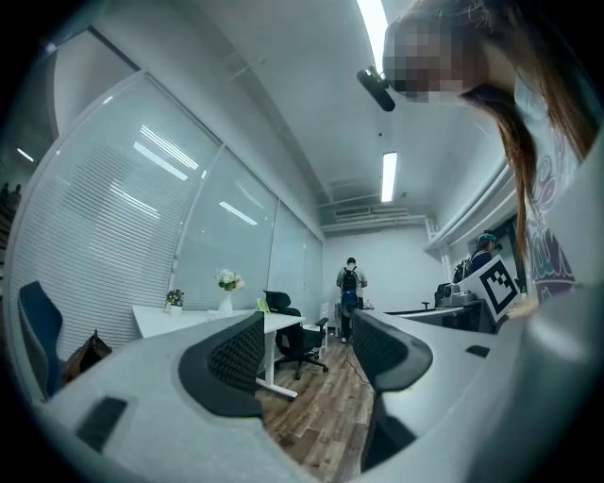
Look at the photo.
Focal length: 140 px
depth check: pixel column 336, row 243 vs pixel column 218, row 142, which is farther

That's pixel column 336, row 243.

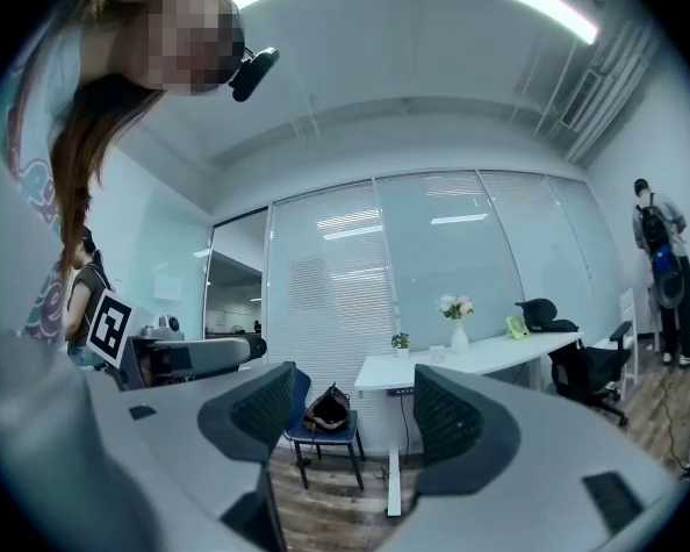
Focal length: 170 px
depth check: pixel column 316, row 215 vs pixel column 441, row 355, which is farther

That's pixel column 316, row 215.

